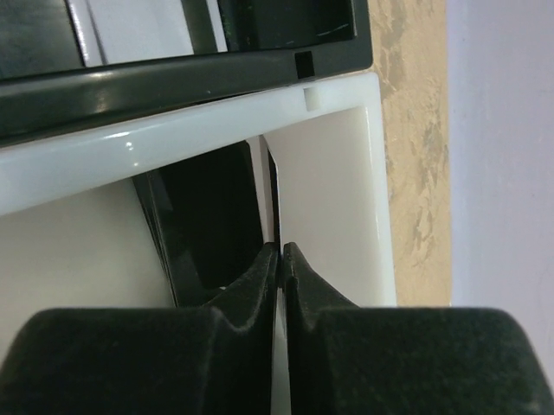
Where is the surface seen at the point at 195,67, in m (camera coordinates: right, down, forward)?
(-0.020, -0.033, 0.077)

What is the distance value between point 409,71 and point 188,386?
0.972 ft

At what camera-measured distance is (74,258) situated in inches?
5.25

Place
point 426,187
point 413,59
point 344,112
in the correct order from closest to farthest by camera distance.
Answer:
point 344,112 → point 413,59 → point 426,187

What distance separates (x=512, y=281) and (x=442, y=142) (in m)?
0.176

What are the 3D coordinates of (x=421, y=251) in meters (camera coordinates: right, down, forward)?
(0.135, 0.038, 0.330)

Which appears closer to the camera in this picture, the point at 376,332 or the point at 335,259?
the point at 376,332

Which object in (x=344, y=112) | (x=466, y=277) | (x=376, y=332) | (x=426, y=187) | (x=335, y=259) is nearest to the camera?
(x=376, y=332)

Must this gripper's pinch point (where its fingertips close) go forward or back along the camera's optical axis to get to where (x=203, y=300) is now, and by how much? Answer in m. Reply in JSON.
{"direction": "forward", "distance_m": 0.021}

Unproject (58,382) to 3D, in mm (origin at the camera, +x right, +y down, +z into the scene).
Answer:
(-20, 15, 30)

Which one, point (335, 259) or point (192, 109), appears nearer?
point (192, 109)

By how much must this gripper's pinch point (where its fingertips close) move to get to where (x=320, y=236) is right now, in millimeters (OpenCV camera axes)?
(18, -5, 2)

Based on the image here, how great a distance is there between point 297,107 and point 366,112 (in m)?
0.032

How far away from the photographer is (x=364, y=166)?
0.124 meters

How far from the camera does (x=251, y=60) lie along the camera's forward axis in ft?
0.282

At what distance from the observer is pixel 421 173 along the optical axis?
30.9cm

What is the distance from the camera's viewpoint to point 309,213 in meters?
0.150

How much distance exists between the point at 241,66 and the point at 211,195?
85 millimetres

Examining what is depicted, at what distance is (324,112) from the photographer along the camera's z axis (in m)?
0.105

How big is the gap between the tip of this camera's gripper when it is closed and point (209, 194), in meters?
0.043

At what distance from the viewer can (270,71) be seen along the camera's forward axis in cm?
9.0

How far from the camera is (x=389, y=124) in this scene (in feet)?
0.870

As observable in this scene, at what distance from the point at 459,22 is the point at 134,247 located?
1.116 ft

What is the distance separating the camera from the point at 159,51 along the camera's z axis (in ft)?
0.452

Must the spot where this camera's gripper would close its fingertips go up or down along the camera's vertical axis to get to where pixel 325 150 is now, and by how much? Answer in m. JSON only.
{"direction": "up", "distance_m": 0.040}

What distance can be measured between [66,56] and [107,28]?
0.061ft

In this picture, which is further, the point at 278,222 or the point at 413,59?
the point at 413,59
